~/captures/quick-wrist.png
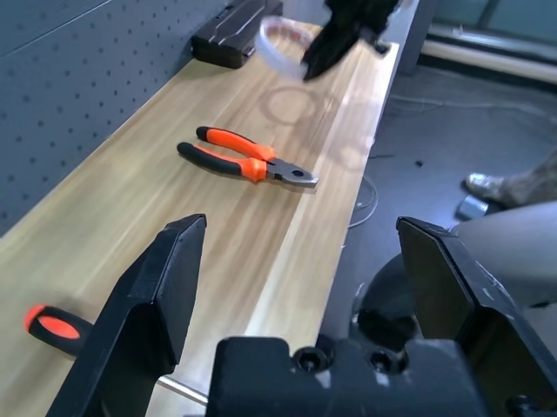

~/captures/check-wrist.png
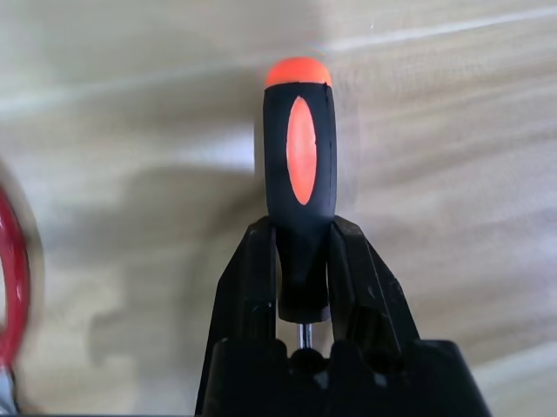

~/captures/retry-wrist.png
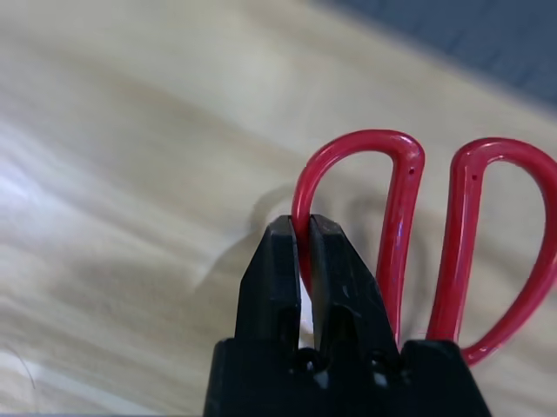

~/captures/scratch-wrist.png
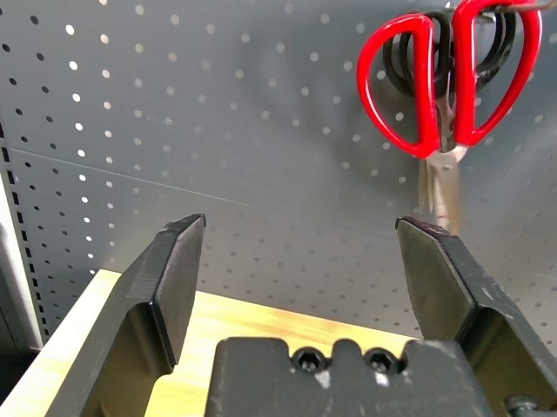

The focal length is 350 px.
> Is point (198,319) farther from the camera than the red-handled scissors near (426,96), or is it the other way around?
point (198,319)
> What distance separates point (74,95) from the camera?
about 25.6 cm
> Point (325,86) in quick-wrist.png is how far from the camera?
about 49.0 cm
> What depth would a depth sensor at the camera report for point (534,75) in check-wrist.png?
about 14.0 cm
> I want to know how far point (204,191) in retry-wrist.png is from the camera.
about 15.6 cm
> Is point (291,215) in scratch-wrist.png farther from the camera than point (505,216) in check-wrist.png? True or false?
true
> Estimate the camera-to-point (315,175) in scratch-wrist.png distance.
about 28.1 cm
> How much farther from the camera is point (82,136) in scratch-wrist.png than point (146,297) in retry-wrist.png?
13.7 cm
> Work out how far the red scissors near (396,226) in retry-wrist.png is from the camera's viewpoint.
about 12.2 cm
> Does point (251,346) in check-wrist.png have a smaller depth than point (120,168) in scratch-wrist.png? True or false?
true
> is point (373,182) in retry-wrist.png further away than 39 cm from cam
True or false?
false
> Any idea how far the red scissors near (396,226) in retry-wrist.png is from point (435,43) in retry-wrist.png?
about 14.5 cm
